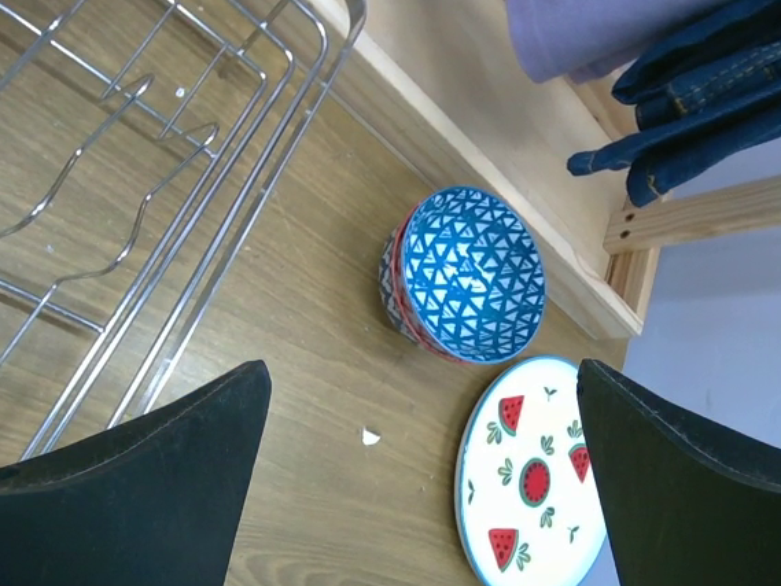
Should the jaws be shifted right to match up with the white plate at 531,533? Yes
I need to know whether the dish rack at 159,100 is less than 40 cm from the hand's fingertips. Yes
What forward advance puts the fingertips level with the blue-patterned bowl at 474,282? Approximately 7.5 in.
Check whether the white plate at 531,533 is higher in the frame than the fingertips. No.
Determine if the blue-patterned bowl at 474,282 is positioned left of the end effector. No
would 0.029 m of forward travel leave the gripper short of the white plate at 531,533 Yes
